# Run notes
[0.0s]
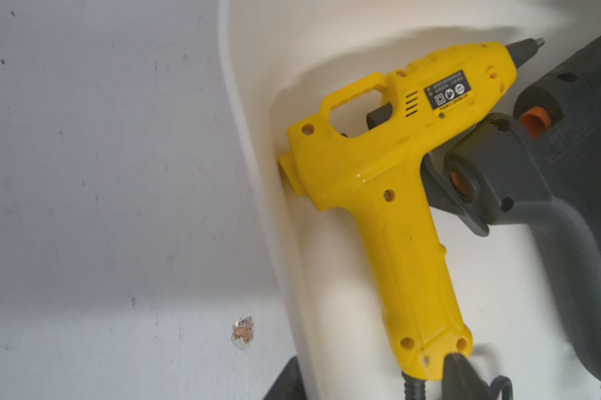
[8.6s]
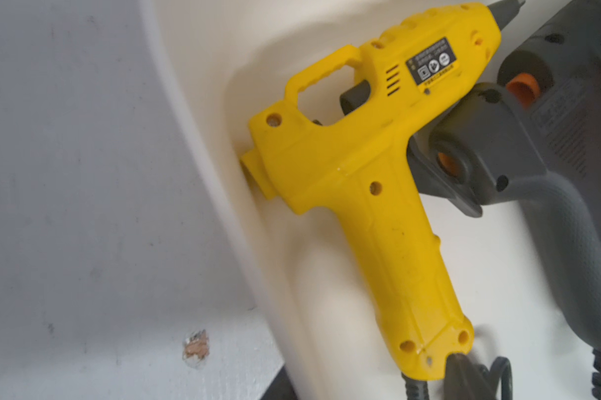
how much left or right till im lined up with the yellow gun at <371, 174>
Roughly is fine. right: 1 cm
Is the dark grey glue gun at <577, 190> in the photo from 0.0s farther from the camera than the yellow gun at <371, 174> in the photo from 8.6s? yes
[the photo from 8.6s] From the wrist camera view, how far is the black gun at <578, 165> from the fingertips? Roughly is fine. 11 cm
